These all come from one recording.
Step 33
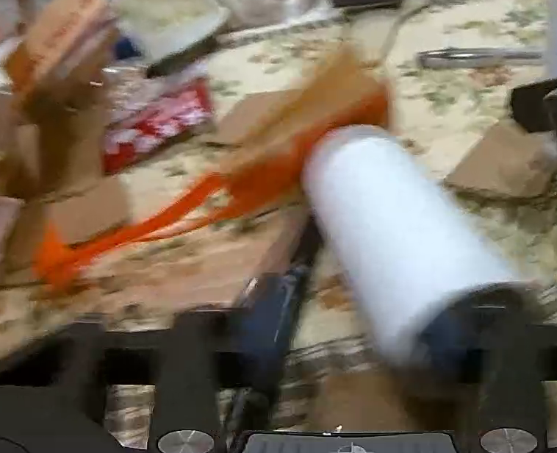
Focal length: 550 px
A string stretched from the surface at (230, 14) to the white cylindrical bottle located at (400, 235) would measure 37.0 cm.
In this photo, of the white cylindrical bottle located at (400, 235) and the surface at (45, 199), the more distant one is the surface at (45, 199).
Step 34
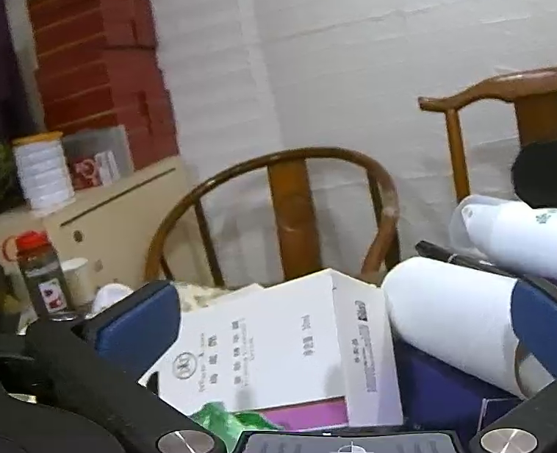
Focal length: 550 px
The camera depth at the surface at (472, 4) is 133.8 cm.
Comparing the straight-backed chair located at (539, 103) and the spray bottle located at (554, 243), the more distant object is the straight-backed chair.
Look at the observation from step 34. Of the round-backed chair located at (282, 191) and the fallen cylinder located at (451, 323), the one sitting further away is the round-backed chair.
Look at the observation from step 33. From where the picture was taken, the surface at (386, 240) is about 13.4 cm away.
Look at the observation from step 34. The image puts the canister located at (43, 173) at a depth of 122.4 cm.
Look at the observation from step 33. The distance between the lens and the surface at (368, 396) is 15.3 cm.
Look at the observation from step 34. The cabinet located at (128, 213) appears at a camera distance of 138.9 cm.
